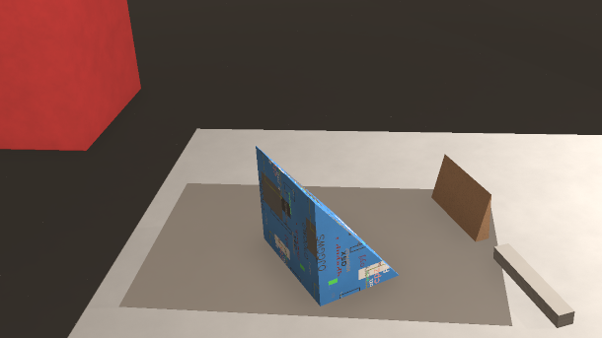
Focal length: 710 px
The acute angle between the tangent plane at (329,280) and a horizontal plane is 90 deg.
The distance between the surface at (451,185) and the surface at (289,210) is 21 centimetres.
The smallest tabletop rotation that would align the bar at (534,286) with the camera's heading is 15 deg.
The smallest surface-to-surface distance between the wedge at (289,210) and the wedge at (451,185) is 10 centimetres.
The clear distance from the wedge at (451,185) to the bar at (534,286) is 3 centimetres.
